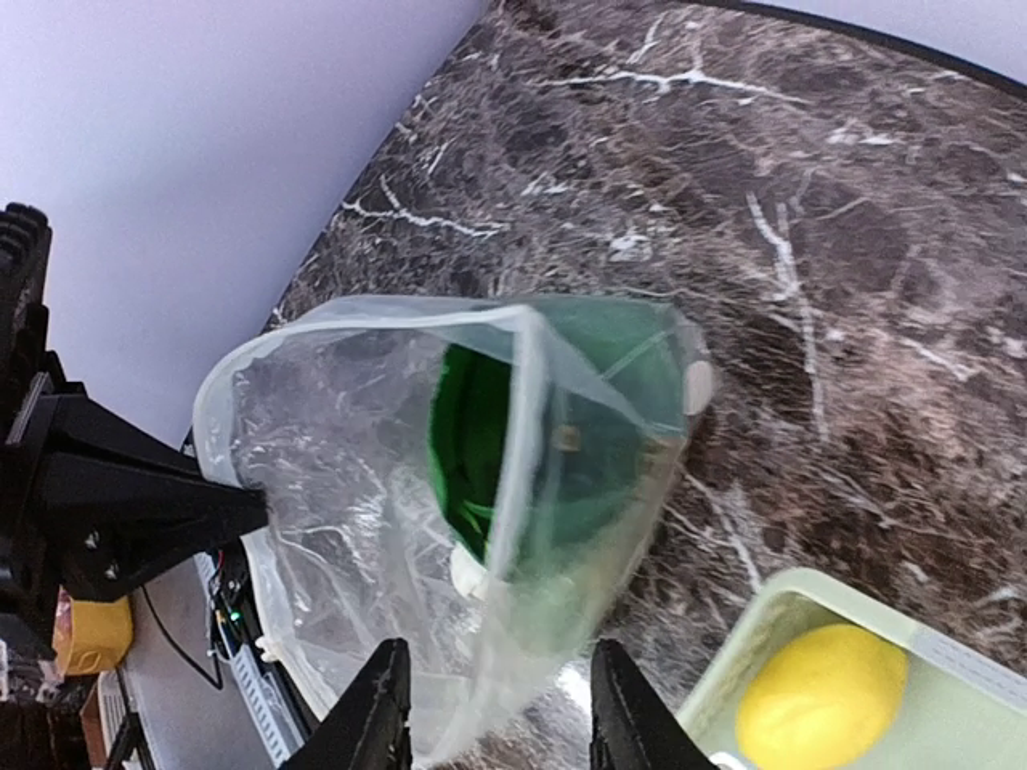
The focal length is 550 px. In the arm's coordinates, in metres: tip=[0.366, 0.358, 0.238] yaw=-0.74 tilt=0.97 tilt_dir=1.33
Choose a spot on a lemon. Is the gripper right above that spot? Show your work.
Lemon: at (822, 701)
Going straight down, the gripper lands at: (739, 601)
Offset right in the image ≈ 0.048 m
Offset up in the image ≈ -0.045 m
Image right, in the arm's axes = (cos(yaw), sin(yaw)) = (cos(-0.74), sin(-0.74)) = (0.738, -0.674)
Image up, in the arm's axes = (-sin(yaw), cos(yaw)) = (0.674, 0.738)
Move = offset right · image right + offset up · image up = 0.048 · (0.738, -0.674) + (-0.045) · (0.674, 0.738) = (0.005, -0.066) m
Goal = tip + move = (0.366, 0.358) + (0.005, -0.066) = (0.371, 0.292) m
Distance to move = √(0.005² + (-0.066)²) = 0.066 m
Lined up (within 0.02 m)? 0.066 ≥ 0.02, so no
